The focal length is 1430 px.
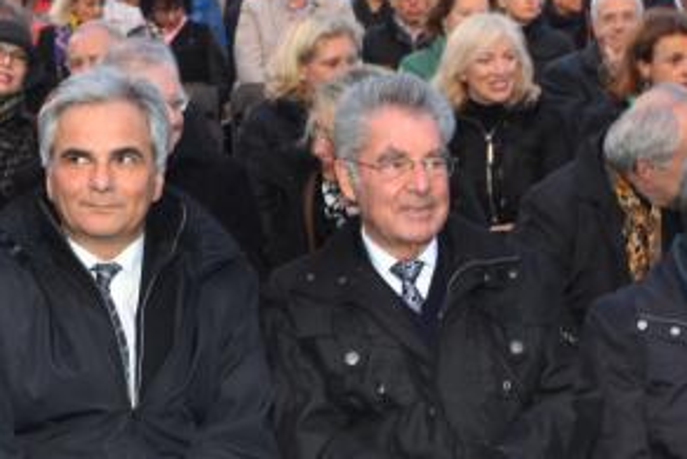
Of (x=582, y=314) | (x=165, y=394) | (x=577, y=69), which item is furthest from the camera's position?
(x=577, y=69)

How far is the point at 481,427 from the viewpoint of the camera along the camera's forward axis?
3.10m

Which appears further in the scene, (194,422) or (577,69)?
(577,69)

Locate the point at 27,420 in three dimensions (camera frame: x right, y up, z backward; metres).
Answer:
(-0.67, -0.40, -2.97)

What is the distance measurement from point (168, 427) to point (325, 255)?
52 centimetres

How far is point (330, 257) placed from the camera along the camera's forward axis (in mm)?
3183

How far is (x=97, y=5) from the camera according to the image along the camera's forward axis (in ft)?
25.0

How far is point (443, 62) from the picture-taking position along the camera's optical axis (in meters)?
5.17

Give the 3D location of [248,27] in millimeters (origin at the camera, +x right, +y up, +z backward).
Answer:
(-558, 1188, -8327)

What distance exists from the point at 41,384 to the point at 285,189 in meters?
1.77

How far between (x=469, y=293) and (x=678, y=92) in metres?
1.24

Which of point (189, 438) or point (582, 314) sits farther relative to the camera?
point (582, 314)

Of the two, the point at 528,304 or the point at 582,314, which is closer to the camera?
the point at 528,304

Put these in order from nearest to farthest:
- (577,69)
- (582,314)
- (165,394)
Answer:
(165,394), (582,314), (577,69)

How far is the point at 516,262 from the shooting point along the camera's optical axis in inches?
125

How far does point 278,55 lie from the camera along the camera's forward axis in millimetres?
5341

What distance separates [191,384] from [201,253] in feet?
0.98

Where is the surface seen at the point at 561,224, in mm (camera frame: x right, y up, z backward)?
(609, 14, -4070)

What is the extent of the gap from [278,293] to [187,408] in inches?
13.4

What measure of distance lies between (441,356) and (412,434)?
0.18 metres

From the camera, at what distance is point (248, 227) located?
4437 millimetres

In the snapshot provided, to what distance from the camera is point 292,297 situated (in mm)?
3163

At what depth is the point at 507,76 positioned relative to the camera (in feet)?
16.8
